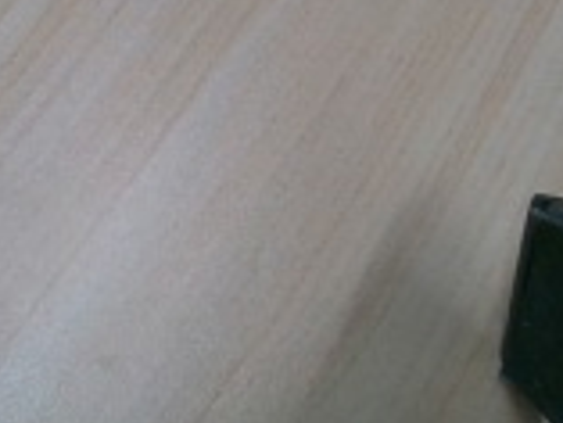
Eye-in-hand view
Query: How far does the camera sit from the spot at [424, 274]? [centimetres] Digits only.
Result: 11.5
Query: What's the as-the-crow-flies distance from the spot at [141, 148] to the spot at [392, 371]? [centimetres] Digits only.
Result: 4.6
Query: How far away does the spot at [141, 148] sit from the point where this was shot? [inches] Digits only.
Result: 4.5
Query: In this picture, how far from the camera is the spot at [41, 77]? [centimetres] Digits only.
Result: 11.5
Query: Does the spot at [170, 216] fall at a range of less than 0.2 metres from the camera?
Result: Yep.
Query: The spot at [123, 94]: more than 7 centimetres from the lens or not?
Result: Yep.
